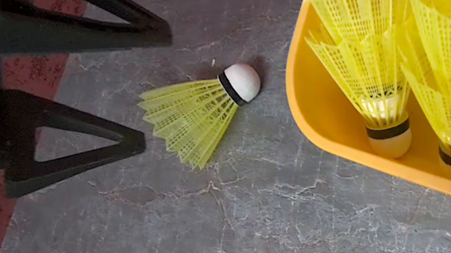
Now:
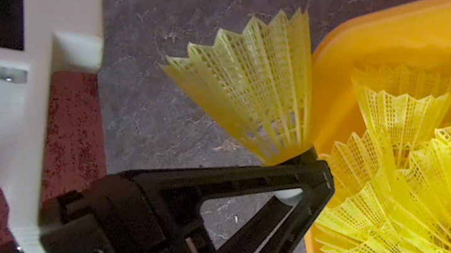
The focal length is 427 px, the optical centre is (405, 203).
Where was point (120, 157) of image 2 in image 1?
out of view
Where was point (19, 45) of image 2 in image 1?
out of view
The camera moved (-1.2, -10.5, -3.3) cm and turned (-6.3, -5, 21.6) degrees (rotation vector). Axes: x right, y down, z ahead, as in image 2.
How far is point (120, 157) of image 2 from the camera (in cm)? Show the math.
In image 1: out of view, so can't triangulate
Depth: about 49.8 cm
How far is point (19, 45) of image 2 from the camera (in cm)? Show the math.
In image 1: out of view, so can't triangulate
Depth: about 12.9 cm
